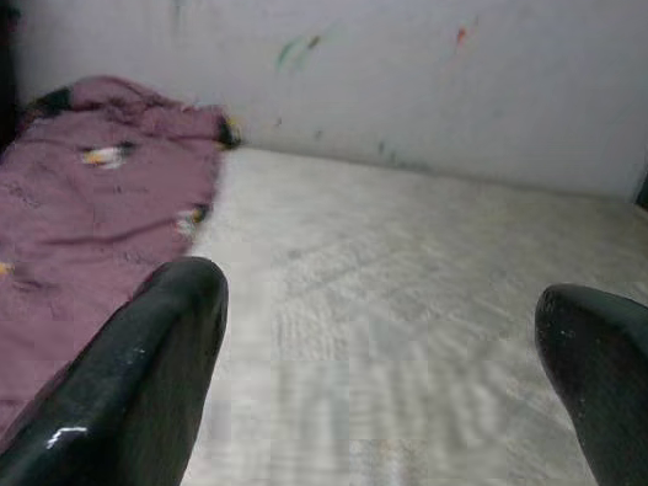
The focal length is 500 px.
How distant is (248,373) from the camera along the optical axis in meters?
0.671

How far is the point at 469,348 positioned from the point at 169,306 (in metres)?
0.767

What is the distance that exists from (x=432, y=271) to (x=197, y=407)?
36.31 inches

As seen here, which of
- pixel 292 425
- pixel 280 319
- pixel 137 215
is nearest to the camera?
pixel 292 425

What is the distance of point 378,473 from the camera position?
0.559m

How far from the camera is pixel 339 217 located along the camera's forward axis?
113.9cm

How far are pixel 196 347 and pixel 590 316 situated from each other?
0.068 m

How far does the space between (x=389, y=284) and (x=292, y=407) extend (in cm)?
35.3

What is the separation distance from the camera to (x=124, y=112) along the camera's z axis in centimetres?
131.1

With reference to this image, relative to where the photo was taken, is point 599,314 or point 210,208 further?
point 210,208

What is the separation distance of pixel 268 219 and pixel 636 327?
101.4cm

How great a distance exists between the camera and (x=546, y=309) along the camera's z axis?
0.101 metres

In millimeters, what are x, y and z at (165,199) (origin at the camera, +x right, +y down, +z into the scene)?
(-312, -84, 1010)

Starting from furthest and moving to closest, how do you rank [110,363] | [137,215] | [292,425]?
[137,215], [292,425], [110,363]

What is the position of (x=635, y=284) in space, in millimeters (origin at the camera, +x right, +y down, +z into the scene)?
(690, 92, 1069)

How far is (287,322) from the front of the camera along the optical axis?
2.548 ft

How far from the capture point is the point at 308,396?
648 mm

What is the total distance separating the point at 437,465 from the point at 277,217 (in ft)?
2.126

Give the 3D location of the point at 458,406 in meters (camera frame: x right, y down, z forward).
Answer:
(0.183, 0.223, 0.668)

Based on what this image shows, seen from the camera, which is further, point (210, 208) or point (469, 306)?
point (210, 208)

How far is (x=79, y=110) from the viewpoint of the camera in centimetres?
130.8

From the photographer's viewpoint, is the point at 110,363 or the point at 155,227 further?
the point at 155,227

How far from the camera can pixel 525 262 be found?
3.544ft
